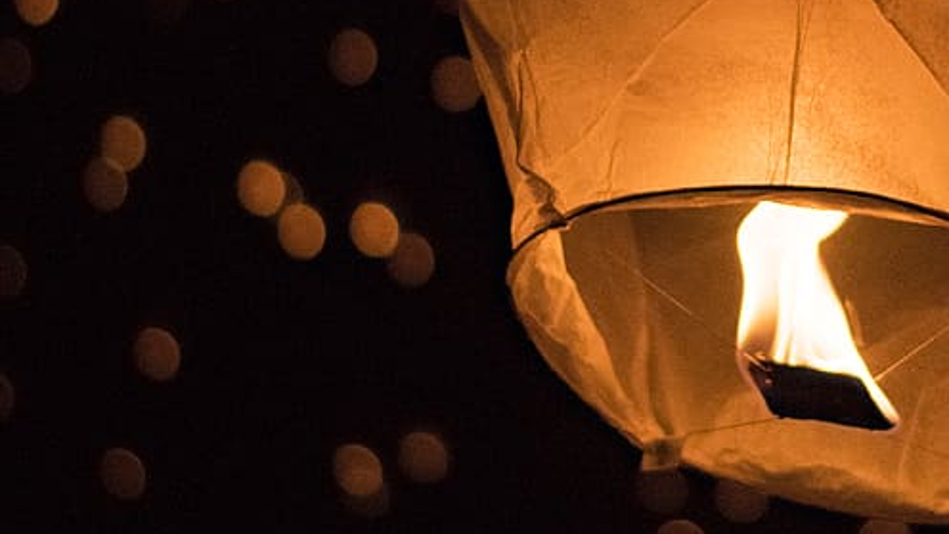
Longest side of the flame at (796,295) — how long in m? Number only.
0.14
